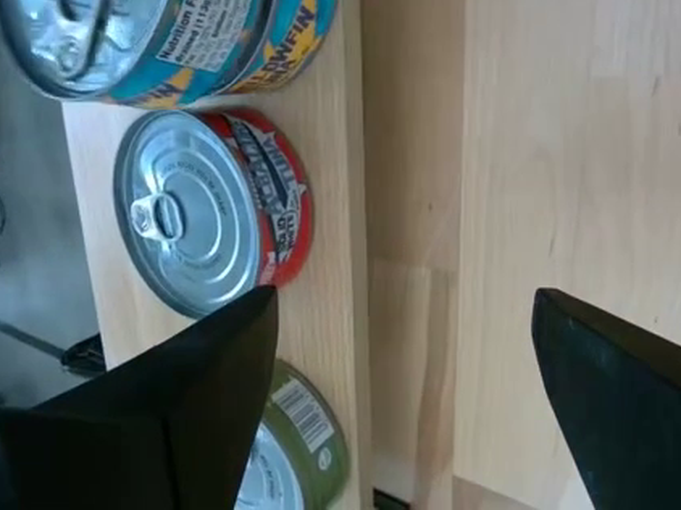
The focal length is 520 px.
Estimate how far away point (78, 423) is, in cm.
4.4
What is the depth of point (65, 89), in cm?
14.7
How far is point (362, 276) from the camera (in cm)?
21.0
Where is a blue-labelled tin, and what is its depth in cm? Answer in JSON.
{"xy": [168, 10], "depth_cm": 13.2}
